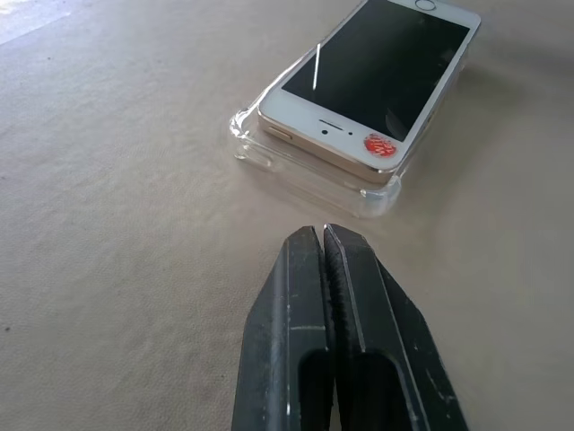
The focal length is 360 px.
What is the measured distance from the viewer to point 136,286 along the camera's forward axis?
92 mm

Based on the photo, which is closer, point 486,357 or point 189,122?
point 486,357

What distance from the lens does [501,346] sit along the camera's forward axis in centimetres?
9.2

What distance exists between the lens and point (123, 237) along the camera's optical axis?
0.10 meters

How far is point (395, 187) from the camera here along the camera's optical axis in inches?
4.67

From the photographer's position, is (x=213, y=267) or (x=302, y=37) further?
(x=302, y=37)

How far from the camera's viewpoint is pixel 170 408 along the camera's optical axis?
77mm

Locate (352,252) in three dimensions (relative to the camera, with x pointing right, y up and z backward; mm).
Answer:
(15, -8, -80)

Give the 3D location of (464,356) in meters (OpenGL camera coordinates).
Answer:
(0.044, -0.035, -0.088)

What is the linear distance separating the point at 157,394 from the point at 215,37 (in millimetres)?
156

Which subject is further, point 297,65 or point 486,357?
point 297,65

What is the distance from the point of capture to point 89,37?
159 mm

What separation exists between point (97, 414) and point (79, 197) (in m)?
0.06

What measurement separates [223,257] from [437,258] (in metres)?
0.06

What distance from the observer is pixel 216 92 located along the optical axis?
0.14 metres

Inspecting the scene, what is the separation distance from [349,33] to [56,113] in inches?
4.77

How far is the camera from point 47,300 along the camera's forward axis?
0.285 feet
